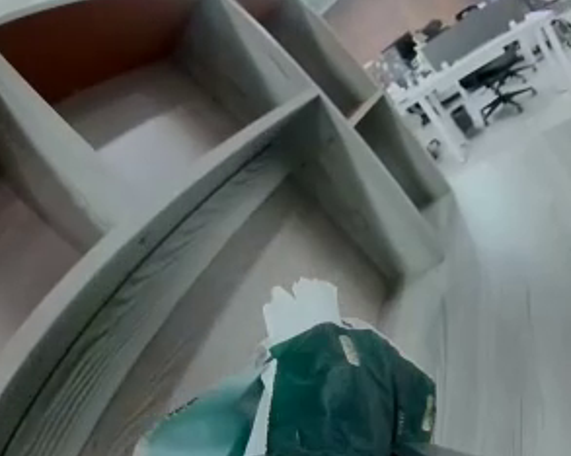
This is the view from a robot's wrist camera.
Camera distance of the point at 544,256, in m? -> Close to 0.294 m.
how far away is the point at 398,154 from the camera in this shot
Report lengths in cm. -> 64.9 cm.
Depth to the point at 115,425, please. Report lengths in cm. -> About 21.0 cm from the camera.
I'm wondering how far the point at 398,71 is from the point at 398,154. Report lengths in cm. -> 235.3 cm
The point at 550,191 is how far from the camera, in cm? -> Around 37.1 cm.
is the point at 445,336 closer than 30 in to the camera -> yep
